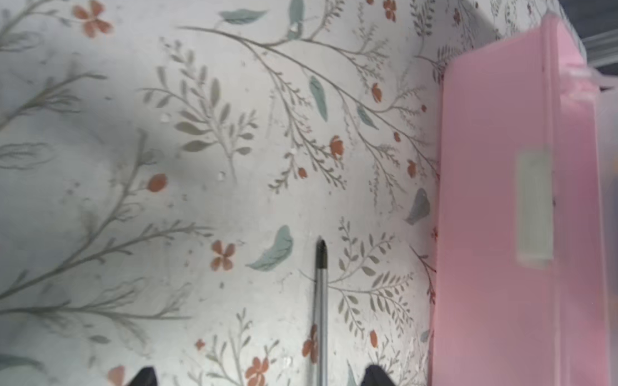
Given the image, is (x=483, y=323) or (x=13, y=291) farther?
(x=483, y=323)

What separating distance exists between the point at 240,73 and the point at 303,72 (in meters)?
0.041

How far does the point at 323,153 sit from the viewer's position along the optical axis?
197 millimetres

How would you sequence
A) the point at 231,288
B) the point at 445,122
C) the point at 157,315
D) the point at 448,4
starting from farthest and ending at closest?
the point at 448,4 → the point at 445,122 → the point at 231,288 → the point at 157,315

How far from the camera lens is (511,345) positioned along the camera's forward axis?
0.749ft

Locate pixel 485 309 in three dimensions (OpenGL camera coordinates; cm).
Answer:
(10.2, -6.4, -24.2)

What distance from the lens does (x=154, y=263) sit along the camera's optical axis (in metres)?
0.127

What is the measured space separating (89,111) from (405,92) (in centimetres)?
20.5

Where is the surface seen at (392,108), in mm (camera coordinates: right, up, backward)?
(52, 51, -249)

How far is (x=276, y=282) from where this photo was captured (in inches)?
6.66

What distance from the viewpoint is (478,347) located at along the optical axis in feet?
0.789

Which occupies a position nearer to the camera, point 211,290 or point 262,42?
point 211,290

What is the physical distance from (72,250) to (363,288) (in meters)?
0.151

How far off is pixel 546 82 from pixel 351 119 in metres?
0.122

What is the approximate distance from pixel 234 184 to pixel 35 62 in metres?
0.081

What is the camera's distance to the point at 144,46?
0.128m

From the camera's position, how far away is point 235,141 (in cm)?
15.6

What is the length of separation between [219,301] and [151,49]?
9.4cm

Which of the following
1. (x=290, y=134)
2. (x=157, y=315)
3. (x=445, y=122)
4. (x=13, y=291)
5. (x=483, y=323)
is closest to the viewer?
(x=13, y=291)

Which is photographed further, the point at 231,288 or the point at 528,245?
the point at 528,245

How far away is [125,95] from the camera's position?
0.400 ft

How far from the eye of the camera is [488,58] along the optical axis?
0.274 m

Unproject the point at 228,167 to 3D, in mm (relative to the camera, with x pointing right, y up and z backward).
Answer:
(-34, 10, -153)
